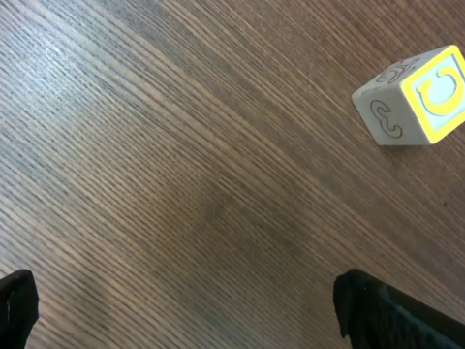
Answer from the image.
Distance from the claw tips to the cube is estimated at 116 millimeters.
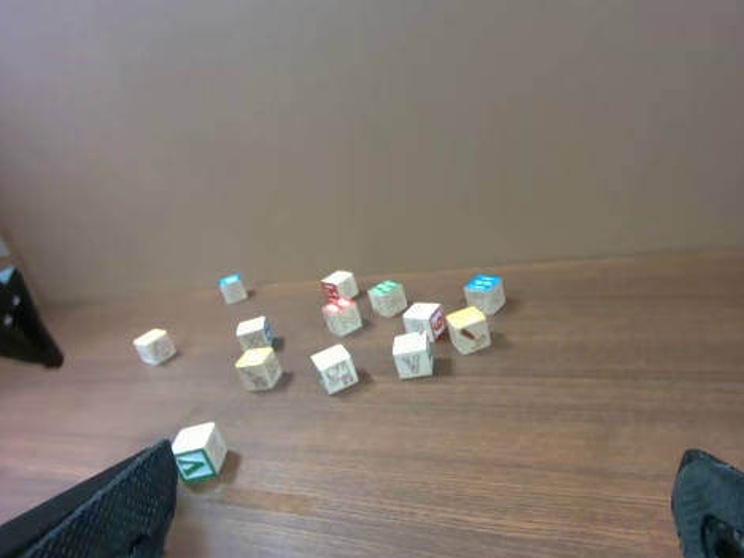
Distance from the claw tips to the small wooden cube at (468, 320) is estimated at 378 millimeters.
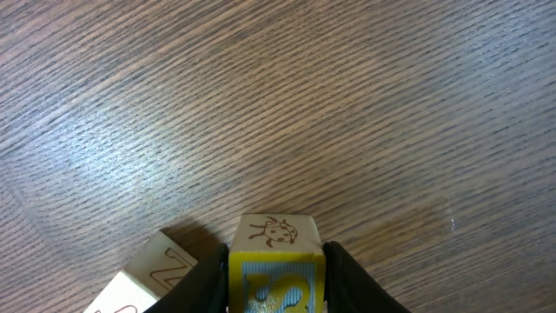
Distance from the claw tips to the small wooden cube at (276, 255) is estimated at 12 millimeters.
